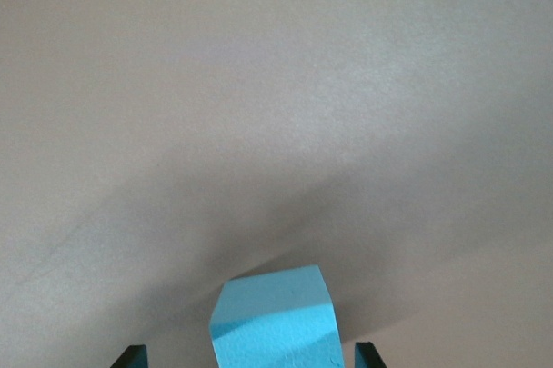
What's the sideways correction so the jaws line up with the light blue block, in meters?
right 0.009 m
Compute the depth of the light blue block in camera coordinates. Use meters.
around 0.164 m
